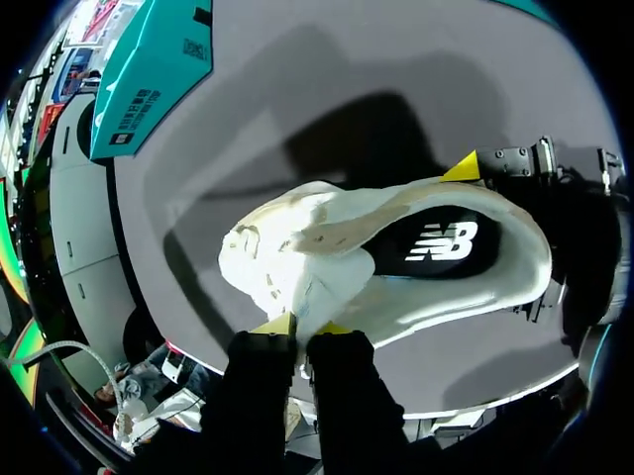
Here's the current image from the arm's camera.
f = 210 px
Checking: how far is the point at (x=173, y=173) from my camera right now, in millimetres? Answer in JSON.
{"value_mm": 307}
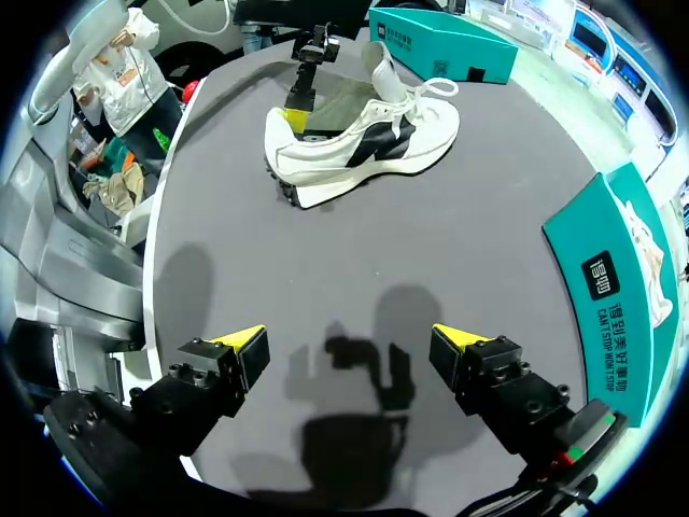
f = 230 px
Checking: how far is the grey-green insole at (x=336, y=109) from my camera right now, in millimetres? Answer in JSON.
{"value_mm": 249}
